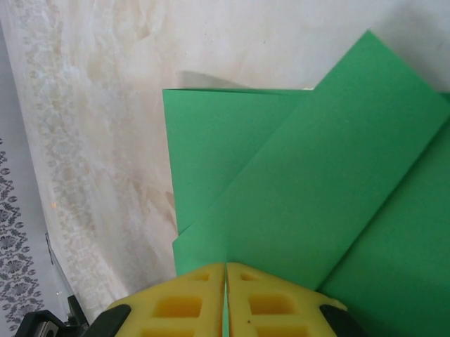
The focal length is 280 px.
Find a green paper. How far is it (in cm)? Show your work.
Position in the image: (292, 212)
Endpoints: (264, 144), (361, 230)
Span in the image = sqrt((361 - 264)**2 + (230 - 144)**2) = 130 px
Actual span ~ 3.0 cm
Distance = focal length * actual span / span in the image = 280 * 3.0 / 130 = 6.5 cm
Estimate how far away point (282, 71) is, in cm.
6.6
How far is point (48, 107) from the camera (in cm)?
28.4
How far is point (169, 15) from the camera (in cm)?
9.4
